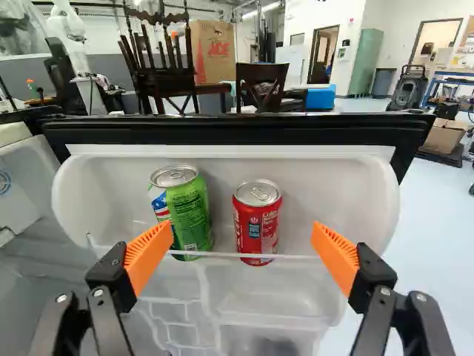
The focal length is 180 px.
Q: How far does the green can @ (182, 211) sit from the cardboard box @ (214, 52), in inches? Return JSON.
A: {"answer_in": 98.5}
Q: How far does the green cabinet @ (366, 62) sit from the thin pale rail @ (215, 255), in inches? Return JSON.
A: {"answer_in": 295.0}
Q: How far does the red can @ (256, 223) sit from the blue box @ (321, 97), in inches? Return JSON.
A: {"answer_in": 152.5}
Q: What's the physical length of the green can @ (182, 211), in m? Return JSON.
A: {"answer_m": 0.103}
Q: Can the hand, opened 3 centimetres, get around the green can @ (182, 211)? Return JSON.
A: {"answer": false}
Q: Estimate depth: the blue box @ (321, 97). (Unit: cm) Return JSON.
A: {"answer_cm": 335.0}
